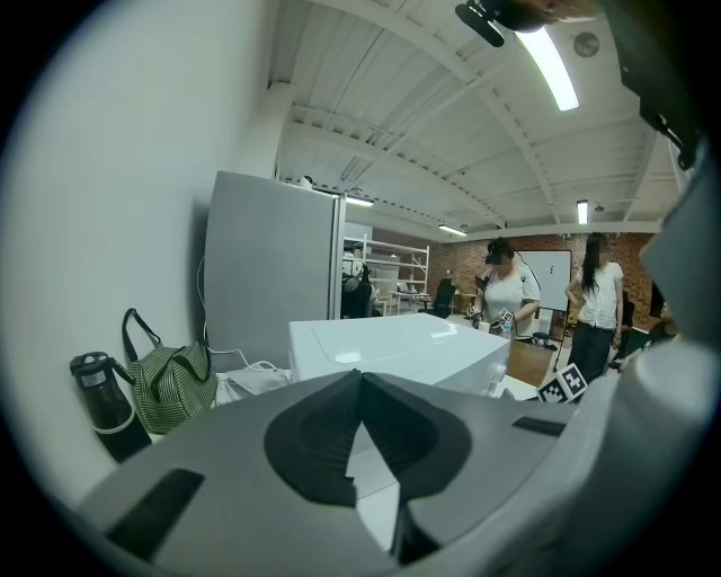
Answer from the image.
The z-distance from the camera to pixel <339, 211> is 0.80 metres.
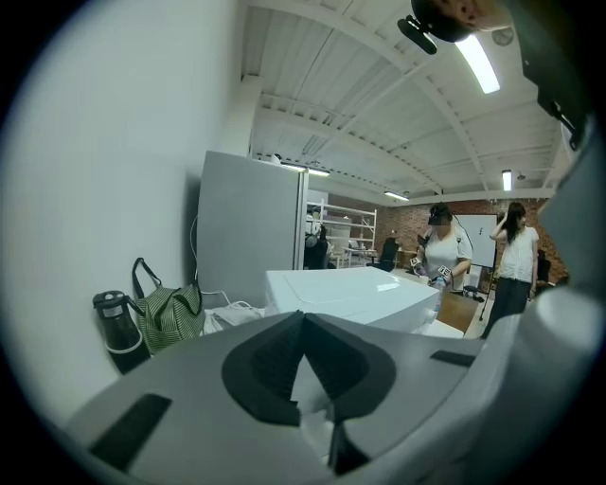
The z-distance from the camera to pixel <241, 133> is 1.22 metres.
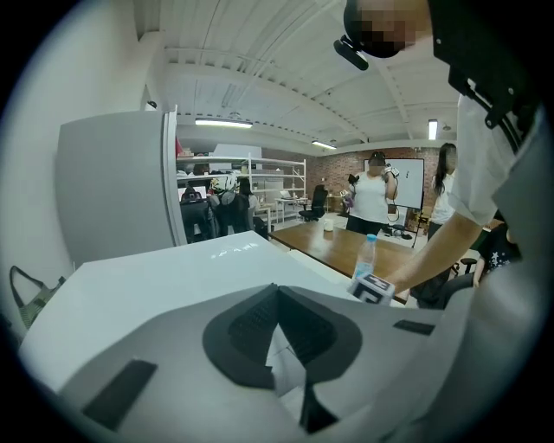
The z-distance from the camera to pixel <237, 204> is 1.59 metres.
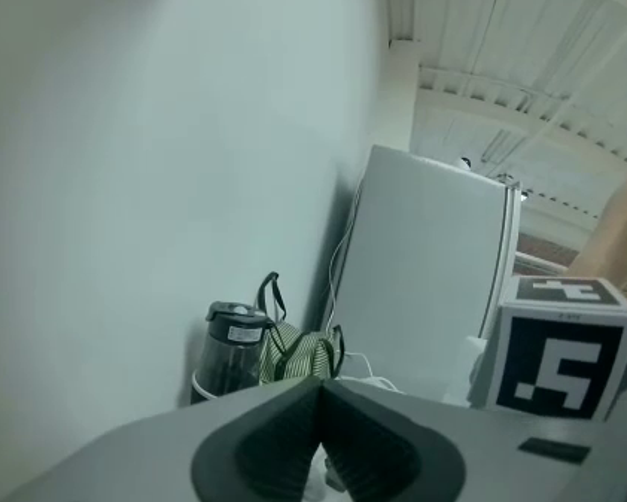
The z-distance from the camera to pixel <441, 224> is 0.70 metres.
